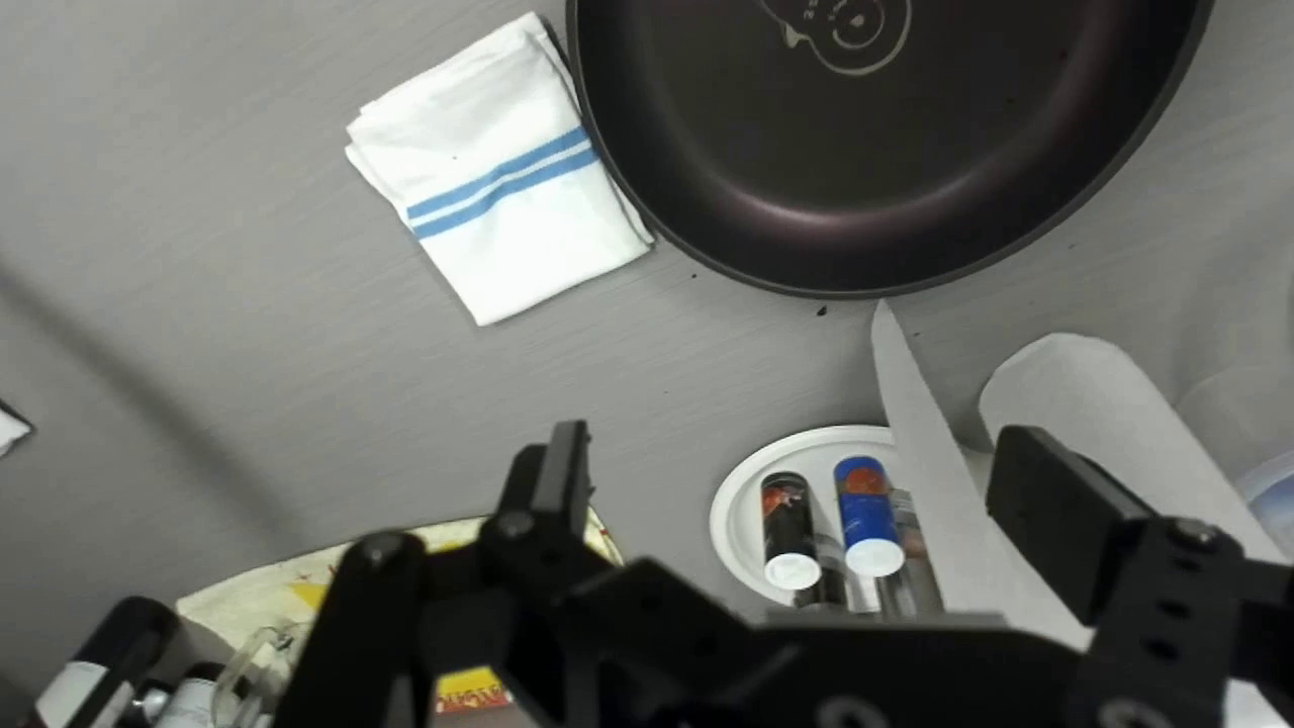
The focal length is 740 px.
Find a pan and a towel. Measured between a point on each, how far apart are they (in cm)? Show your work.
Pan: at (851, 143), depth ≈ 45.2 cm
Towel: at (469, 148), depth ≈ 48.5 cm
Gap across the image ≈ 24.1 cm
Depth gap = 48.5 − 45.2 = 3.3 cm
Distance = √(gap across the image² + depth gap²) = √(24.1² + 3.3²) = 24.3 cm
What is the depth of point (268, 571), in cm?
77.1
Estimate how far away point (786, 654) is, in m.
0.082
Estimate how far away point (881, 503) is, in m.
0.563
